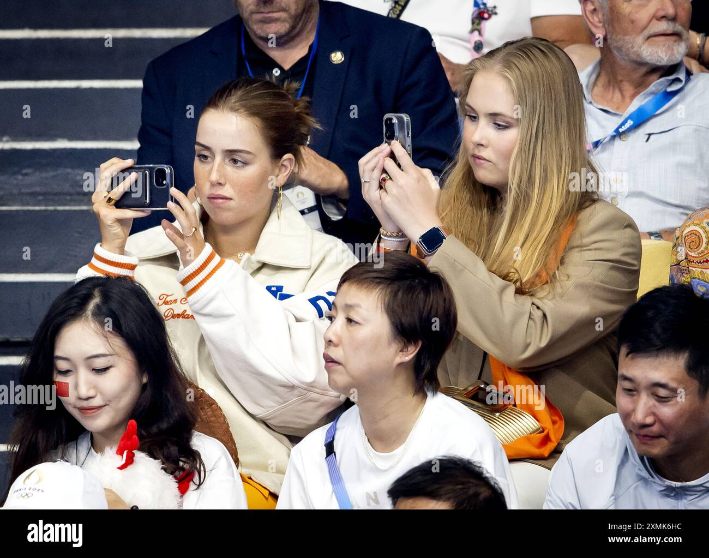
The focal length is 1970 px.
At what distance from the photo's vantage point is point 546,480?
443 centimetres

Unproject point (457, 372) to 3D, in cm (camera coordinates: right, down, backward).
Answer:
(26, 23, -489)

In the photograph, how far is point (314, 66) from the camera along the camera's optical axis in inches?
244

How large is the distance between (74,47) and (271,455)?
9.53 ft

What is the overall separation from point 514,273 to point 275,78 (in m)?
1.63

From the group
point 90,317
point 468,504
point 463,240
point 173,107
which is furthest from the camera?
point 173,107

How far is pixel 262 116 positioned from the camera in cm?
520

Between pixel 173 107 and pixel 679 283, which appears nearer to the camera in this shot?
pixel 679 283

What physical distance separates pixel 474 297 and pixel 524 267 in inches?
9.4

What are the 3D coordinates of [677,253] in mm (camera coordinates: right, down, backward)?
(797, -62, -4863)

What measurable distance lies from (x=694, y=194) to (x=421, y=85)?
893mm

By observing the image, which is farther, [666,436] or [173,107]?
[173,107]

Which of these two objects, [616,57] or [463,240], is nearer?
[463,240]

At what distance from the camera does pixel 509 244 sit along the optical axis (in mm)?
4734

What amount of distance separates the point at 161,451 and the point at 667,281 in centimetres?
168

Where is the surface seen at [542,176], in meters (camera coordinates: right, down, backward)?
(0.46, -0.25, -4.77)

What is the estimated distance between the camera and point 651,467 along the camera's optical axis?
13.1ft

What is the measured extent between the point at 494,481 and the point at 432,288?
71 cm

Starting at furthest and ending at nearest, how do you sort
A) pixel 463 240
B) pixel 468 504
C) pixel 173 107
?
1. pixel 173 107
2. pixel 463 240
3. pixel 468 504

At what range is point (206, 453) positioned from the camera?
167 inches

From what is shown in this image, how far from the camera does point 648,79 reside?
6.21 m

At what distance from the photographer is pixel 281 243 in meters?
5.14
